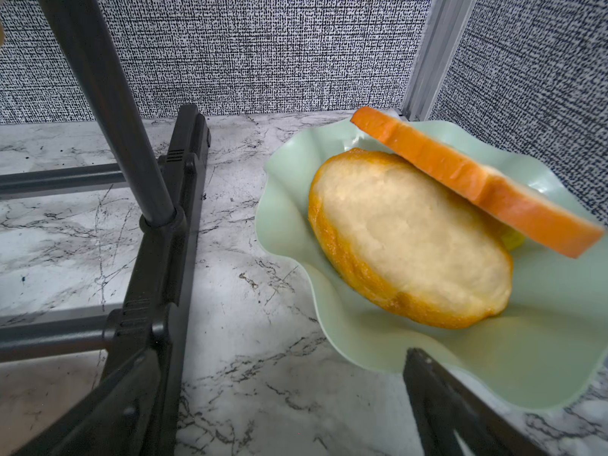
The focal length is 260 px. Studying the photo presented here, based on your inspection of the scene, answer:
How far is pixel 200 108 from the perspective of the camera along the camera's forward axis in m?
0.400

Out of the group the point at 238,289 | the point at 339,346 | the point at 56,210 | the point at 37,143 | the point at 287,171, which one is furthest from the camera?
the point at 37,143

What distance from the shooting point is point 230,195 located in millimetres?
266

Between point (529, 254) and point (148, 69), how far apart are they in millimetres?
471

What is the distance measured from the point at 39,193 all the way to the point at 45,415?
228 millimetres

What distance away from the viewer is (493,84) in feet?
1.110

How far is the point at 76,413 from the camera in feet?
0.202

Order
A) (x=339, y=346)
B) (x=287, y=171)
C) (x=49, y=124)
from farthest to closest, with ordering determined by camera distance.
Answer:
1. (x=49, y=124)
2. (x=287, y=171)
3. (x=339, y=346)

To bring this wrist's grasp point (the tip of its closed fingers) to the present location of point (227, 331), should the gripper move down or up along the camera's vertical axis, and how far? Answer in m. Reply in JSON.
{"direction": "down", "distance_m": 0.019}

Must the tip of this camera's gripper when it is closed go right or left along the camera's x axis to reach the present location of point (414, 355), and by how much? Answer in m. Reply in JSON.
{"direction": "right", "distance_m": 0.046}

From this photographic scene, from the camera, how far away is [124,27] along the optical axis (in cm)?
31.3

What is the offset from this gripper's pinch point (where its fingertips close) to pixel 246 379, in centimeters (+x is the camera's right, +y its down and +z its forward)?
(-2.9, 3.9, 6.1)

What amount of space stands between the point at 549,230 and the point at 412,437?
11.9cm

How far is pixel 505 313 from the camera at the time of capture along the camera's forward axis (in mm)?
166

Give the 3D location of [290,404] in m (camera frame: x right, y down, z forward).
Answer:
(-0.009, 0.097, 0.152)

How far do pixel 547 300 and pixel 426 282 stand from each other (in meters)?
0.068

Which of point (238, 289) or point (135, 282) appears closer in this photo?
point (135, 282)

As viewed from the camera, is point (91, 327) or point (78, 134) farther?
point (78, 134)

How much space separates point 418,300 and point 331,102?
368 millimetres

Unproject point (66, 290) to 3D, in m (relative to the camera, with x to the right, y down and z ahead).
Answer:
(-0.188, 0.046, 0.186)

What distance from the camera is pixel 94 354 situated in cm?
15.9

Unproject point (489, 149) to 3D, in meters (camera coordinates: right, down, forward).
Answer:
(0.167, -0.067, 0.245)

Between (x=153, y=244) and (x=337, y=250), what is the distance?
0.132 metres

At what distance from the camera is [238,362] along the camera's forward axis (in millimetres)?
163

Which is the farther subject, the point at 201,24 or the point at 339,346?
the point at 201,24

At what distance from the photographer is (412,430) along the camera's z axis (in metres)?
0.150

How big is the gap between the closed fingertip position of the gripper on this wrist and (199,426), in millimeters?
87
